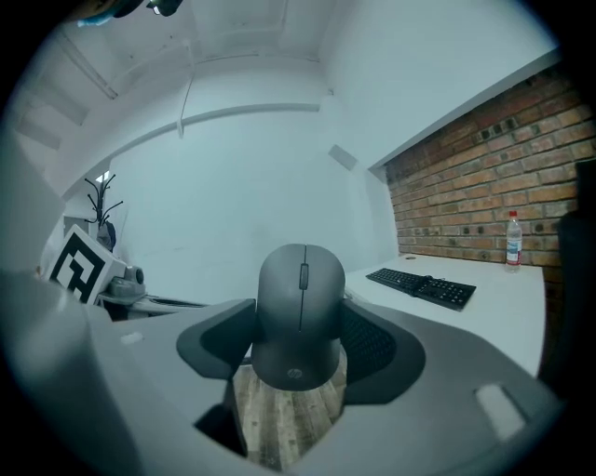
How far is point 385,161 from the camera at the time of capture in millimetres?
807

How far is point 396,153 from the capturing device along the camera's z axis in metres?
0.704

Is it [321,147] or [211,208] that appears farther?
[321,147]

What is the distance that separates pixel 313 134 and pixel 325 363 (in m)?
1.326

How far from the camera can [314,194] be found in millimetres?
1000

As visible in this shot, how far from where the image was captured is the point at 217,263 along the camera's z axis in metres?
0.879

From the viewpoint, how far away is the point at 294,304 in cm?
8.1

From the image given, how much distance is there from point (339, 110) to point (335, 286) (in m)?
1.465

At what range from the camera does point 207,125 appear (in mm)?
884

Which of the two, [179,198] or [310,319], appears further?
[179,198]

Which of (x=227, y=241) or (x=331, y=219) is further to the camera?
(x=331, y=219)

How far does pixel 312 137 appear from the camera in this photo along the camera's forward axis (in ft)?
3.340

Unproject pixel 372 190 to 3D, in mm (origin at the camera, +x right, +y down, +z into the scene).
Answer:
(555, -328, 938)

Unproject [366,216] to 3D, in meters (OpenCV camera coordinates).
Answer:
(0.516, -0.138, 0.985)

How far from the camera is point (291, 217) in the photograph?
970mm

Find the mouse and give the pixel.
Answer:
(298, 311)

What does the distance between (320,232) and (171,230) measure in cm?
109.9

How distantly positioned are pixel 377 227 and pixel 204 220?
4.023 feet
